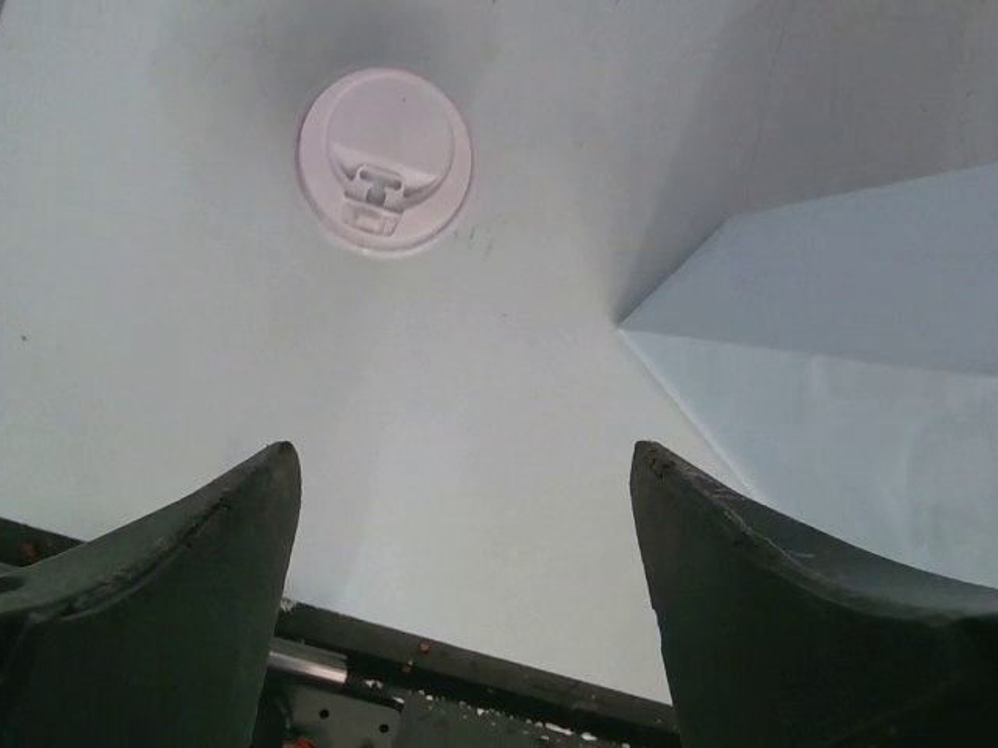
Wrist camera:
Query: How much is the width of the white lid? (Unit: m)
Result: about 0.078 m
Query: depth from camera for the white lid
(Unit: m)
Result: about 0.306 m
